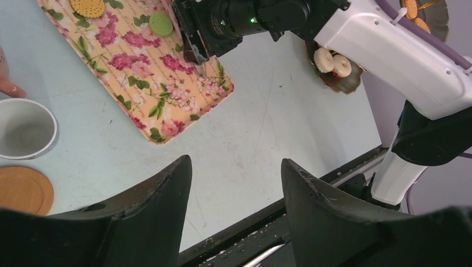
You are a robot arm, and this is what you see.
The correct sideways move for the gripper to line up with the grey mug at [25, 128] is to the left.
To line up with the orange coaster at [22, 189], the gripper should sidestep left.
